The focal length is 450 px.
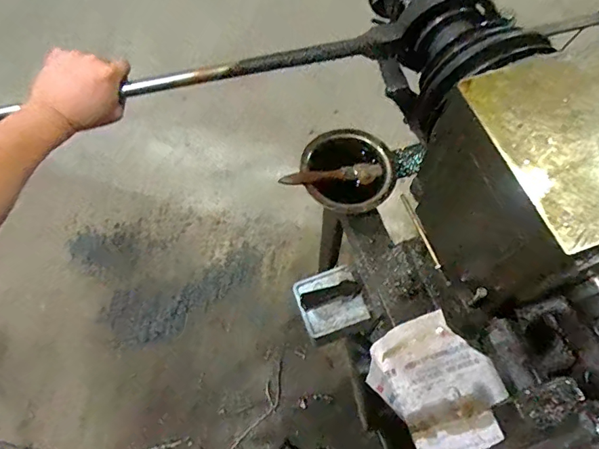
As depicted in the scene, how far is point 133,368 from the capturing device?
1.272 meters

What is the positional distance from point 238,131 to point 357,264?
3.522 feet

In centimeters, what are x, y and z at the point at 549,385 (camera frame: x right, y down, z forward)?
(24.1, 15.5, 43.3)

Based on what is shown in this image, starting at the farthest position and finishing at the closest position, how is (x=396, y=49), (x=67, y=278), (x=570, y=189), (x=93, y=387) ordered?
(x=67, y=278) > (x=93, y=387) > (x=396, y=49) > (x=570, y=189)

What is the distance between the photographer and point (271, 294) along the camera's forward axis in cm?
138.0

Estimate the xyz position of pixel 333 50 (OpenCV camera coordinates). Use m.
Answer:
(0.039, -0.200, 0.522)

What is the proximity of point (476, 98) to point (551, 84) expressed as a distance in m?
0.070

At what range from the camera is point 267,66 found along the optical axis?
20.56 inches

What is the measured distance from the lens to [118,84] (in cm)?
51.7

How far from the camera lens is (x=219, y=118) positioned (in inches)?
64.75

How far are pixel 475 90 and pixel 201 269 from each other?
1.135 meters

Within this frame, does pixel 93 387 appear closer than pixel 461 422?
No

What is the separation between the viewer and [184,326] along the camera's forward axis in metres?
1.326

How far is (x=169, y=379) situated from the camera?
1264 millimetres

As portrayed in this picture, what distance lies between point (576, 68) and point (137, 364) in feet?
4.071

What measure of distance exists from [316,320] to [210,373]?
2.374 feet

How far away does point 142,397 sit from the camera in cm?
124.1

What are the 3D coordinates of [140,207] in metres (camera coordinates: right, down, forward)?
(-0.527, -0.056, 1.506)

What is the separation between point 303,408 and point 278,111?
3.245 feet

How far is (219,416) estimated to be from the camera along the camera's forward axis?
1.226 m

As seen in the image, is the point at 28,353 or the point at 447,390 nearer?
the point at 447,390

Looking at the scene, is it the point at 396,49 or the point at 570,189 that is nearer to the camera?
the point at 570,189

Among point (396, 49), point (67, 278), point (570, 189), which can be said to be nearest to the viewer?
point (570, 189)
